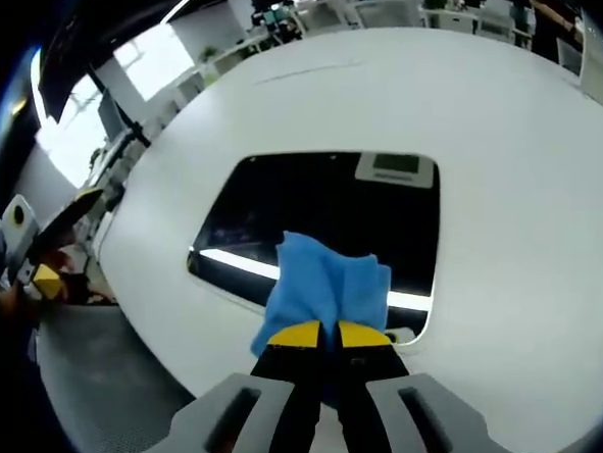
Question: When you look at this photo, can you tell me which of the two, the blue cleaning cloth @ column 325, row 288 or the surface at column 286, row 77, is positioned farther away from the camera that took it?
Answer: My answer is the surface at column 286, row 77.

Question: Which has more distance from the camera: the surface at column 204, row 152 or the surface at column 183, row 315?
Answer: The surface at column 204, row 152 is farther.

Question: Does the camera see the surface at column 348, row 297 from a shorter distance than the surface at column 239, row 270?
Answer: Yes.

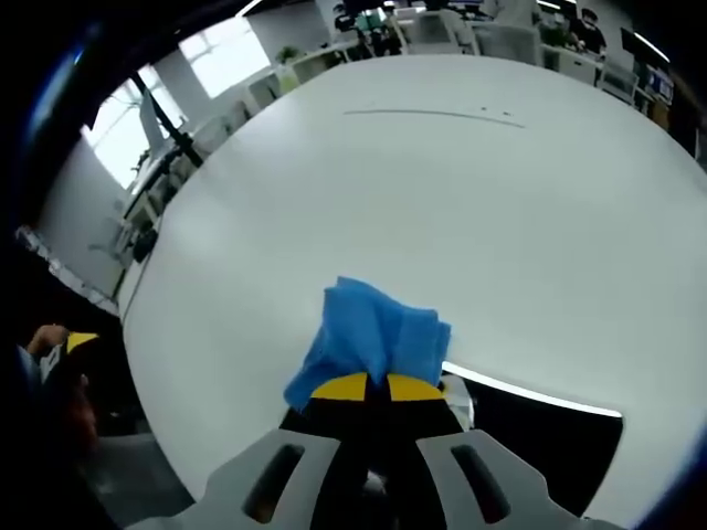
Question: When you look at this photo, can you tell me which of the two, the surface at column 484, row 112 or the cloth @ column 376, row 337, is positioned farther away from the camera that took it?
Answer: My answer is the surface at column 484, row 112.

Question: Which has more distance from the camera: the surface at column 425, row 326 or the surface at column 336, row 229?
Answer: The surface at column 336, row 229 is farther.

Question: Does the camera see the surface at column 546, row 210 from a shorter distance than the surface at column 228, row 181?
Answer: Yes.

